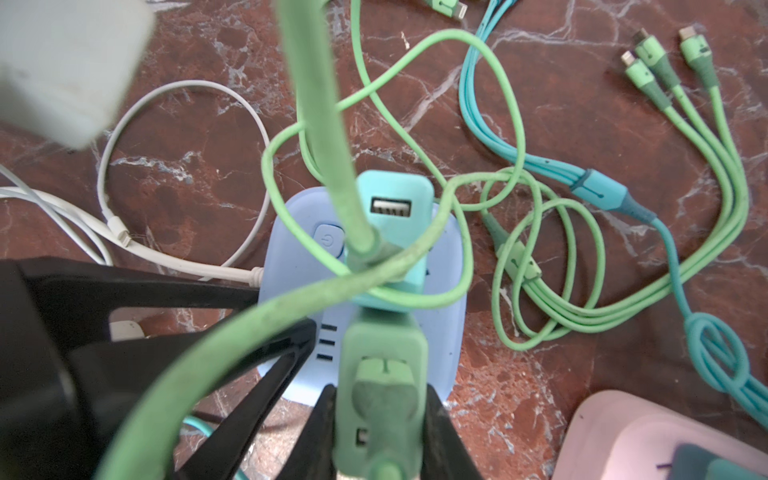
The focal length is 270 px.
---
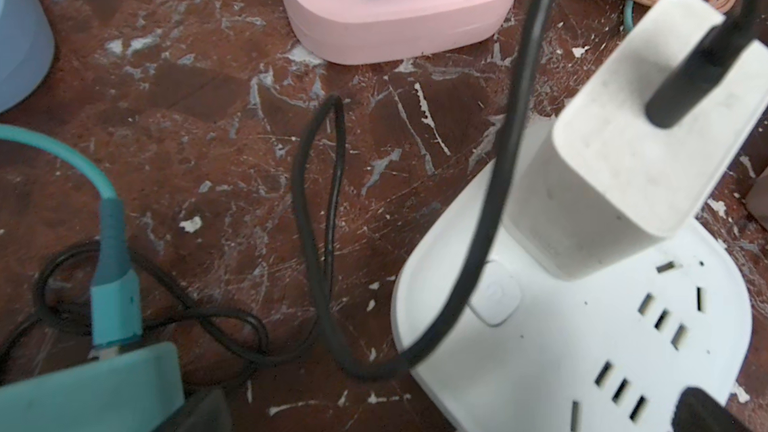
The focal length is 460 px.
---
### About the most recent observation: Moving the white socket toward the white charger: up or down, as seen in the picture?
up

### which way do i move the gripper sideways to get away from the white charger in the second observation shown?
left

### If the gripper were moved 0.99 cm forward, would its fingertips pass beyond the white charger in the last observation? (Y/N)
N

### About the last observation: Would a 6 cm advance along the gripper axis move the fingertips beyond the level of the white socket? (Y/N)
Y

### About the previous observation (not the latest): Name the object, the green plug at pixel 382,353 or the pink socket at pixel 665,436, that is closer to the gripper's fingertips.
the green plug

